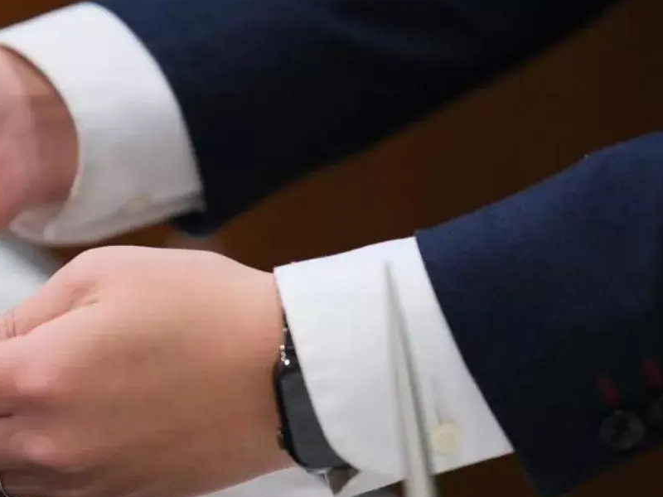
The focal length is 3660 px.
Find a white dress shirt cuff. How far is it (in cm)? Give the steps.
Location: (368, 365)
Endpoints: (321, 260), (442, 470)
Apparent size = √((442 − 321)² + (470 − 260)²) = 242 px
Actual size ≈ 9.6 cm
Distance from the camera = focal length × actual size / apparent size = 3660 × 9.6 / 242 = 145.2 cm
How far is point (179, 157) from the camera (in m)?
1.80
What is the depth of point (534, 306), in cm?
142.4
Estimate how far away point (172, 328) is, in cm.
142.1
